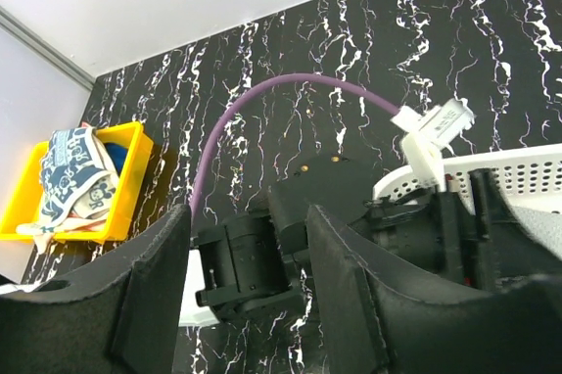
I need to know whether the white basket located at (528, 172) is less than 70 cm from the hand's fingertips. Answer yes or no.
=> Yes
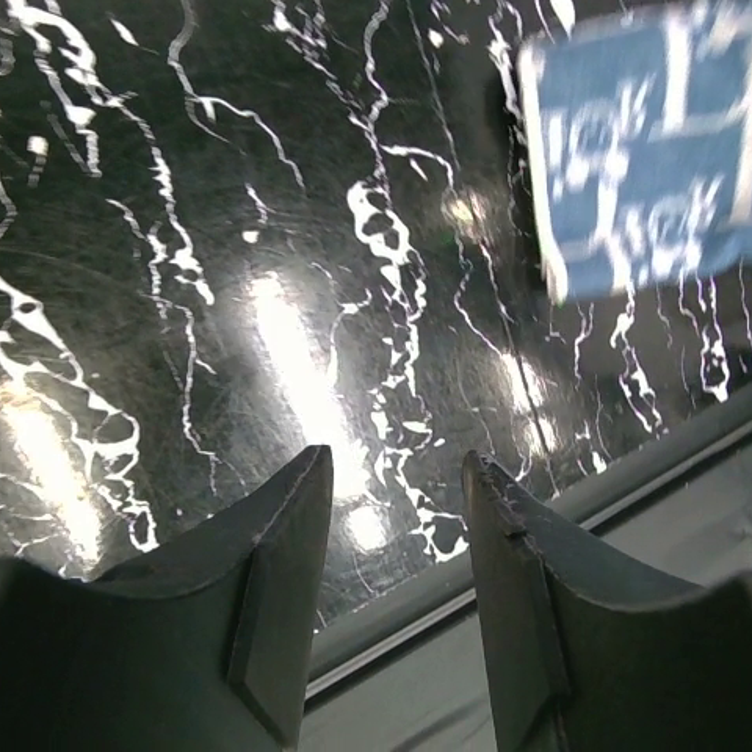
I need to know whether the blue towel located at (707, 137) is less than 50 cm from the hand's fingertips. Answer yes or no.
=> Yes
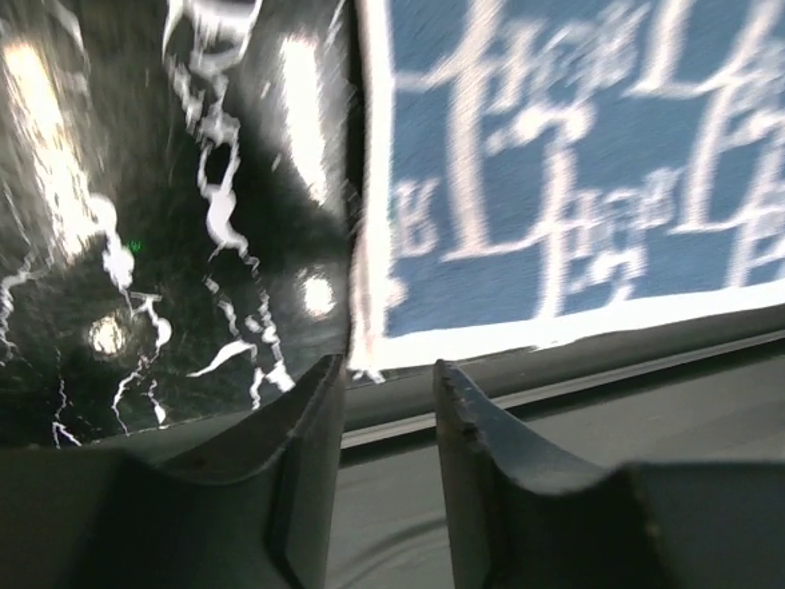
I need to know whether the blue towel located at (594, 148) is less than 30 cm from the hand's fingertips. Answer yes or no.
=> Yes
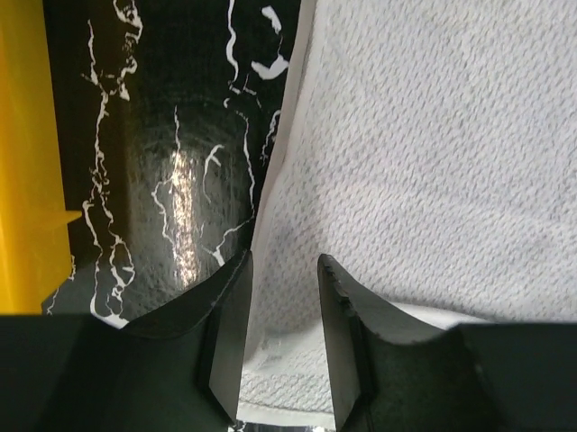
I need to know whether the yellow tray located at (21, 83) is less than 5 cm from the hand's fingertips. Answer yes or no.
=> No
